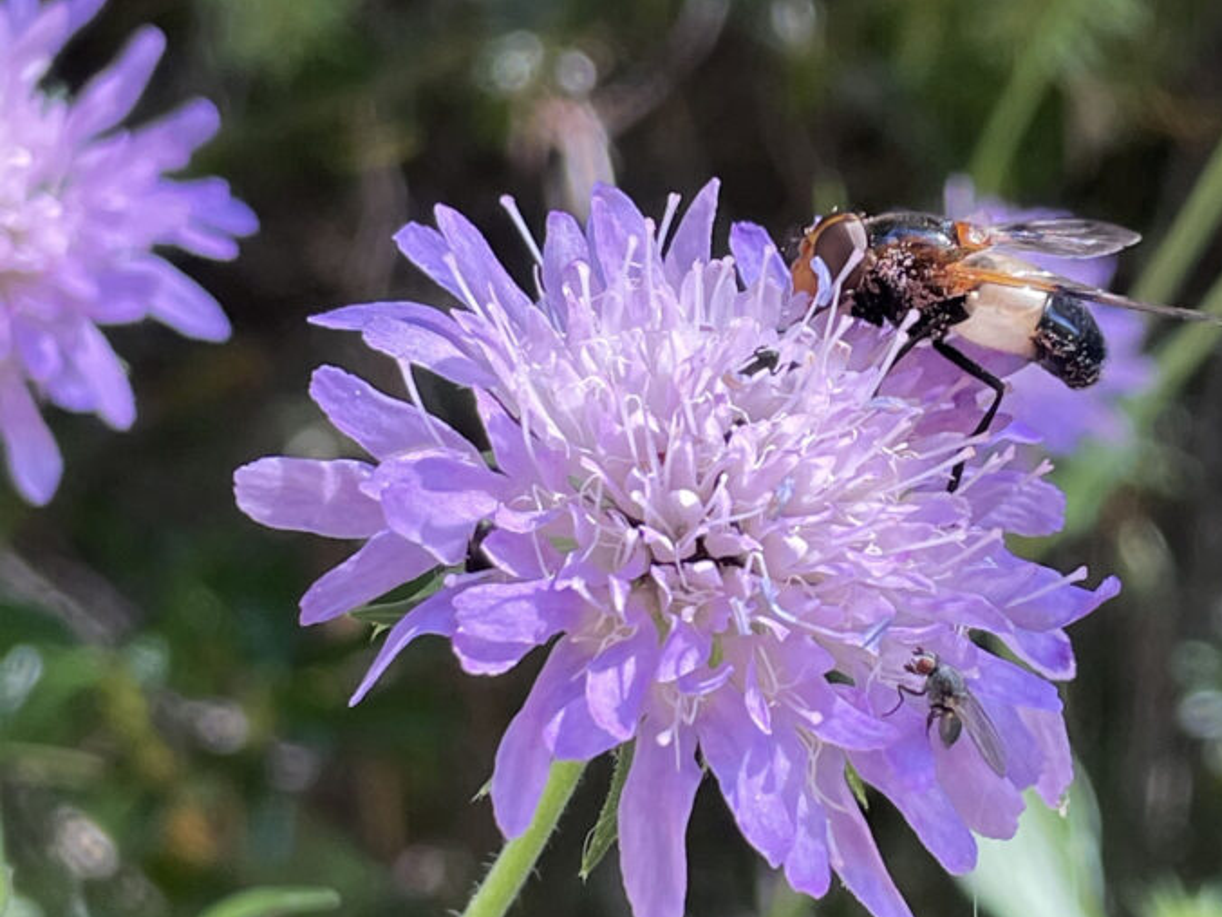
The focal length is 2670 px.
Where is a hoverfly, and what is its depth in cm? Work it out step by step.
Pixel: (973, 286)
Opposite edges: (787, 250), (1221, 321)
Apparent span = √((1221 − 787)² + (321 − 250)²) = 440 px
Physical span ≈ 1.9 cm
Distance from the camera = focal length × physical span / apparent span = 2670 × 1.9 / 440 = 11.5 cm
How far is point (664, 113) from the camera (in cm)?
19.2
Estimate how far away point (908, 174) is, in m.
0.196
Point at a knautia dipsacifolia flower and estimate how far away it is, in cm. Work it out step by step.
Pixel: (696, 548)
Opposite edges: (340, 311), (1060, 793)
Apparent span = √((1060 − 340)² + (793 − 311)²) = 866 px
Physical span ≈ 3.5 cm
Distance from the camera = focal length × physical span / apparent span = 2670 × 3.5 / 866 = 10.8 cm
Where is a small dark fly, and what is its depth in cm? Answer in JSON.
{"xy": [957, 709], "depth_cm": 10.6}
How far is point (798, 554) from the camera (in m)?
0.110
